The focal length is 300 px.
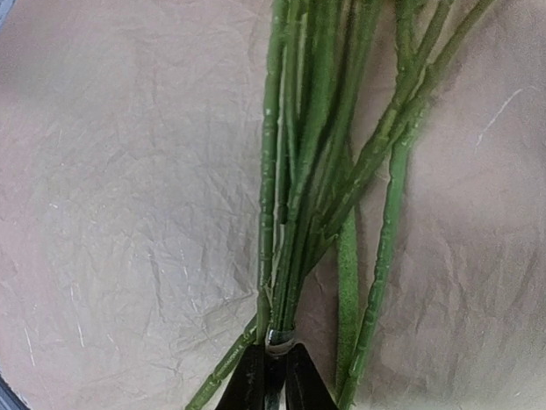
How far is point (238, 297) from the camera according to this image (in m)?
0.103

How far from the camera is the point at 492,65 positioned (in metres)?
0.077

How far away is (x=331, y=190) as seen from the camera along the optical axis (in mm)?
92

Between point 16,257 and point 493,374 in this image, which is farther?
point 16,257

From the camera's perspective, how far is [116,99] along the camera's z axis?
11.5 cm

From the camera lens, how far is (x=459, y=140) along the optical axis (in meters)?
0.083

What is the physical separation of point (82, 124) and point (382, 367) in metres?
0.166

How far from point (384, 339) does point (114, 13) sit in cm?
18.7

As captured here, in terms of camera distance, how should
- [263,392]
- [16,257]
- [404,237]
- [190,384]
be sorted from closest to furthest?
[263,392] < [404,237] < [190,384] < [16,257]

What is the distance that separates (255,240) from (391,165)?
0.169ft

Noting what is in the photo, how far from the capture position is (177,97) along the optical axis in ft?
0.352

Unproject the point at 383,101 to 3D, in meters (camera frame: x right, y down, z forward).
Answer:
(0.036, -0.033, 0.088)

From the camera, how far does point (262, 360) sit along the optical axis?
0.078m

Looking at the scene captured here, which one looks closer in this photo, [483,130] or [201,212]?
[483,130]

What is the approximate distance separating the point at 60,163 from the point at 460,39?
0.183 metres

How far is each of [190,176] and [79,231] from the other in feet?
0.224

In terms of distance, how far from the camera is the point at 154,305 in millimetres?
112

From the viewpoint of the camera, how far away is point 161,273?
4.35 inches

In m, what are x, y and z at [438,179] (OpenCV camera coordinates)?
(0.053, -0.008, 0.086)

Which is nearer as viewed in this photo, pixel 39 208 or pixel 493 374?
pixel 493 374

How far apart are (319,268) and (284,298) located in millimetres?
15

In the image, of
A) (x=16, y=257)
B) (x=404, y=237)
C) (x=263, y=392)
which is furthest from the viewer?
(x=16, y=257)

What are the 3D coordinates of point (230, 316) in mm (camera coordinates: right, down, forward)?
(-16, 41, 104)
